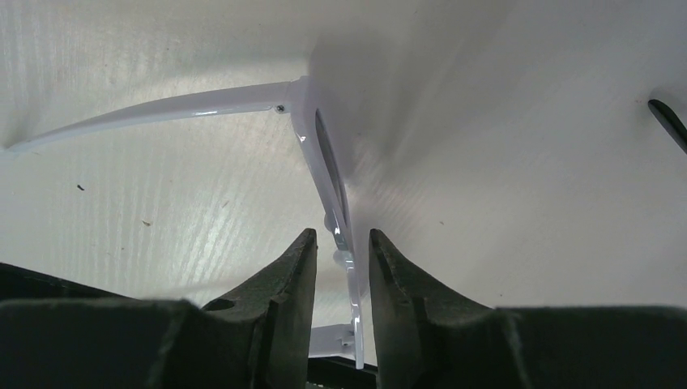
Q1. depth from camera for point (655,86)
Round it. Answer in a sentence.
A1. Seen from the camera, point (655,86) lies at a depth of 0.14 meters.

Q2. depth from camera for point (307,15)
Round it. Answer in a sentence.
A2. Seen from the camera, point (307,15) lies at a depth of 0.12 meters.

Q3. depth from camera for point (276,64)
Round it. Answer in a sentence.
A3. Seen from the camera, point (276,64) lies at a depth of 0.13 meters.

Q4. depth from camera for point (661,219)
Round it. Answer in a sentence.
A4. Seen from the camera, point (661,219) lies at a depth of 0.18 meters.

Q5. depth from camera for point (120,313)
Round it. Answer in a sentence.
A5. Seen from the camera, point (120,313) lies at a depth of 0.03 meters.

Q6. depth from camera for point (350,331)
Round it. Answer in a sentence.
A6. Seen from the camera, point (350,331) lies at a depth of 0.23 meters.

